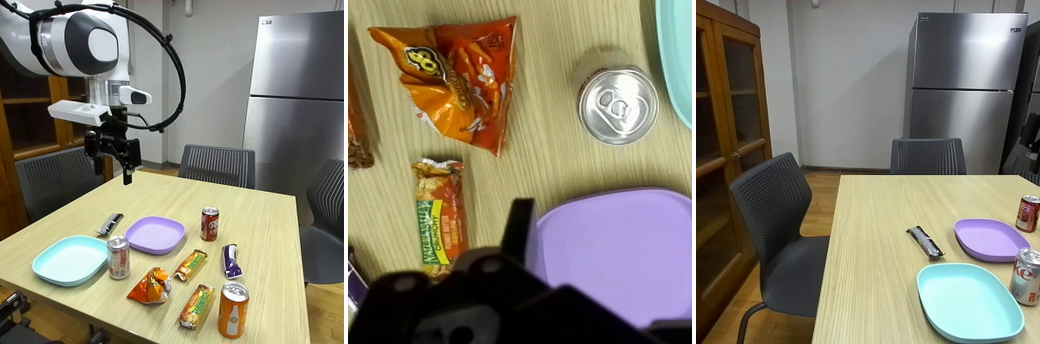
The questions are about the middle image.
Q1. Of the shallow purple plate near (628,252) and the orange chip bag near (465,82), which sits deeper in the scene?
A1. The shallow purple plate is deeper.

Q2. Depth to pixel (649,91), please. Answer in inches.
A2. It's 12.5 in away.

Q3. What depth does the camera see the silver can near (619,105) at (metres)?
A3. Estimated at 0.320 m.

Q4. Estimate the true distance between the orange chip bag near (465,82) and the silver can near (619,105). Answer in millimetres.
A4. It comes to 123 mm.

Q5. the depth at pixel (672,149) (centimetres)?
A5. Roughly 44.1 cm.

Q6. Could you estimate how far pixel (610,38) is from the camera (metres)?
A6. Depth: 0.412 m.

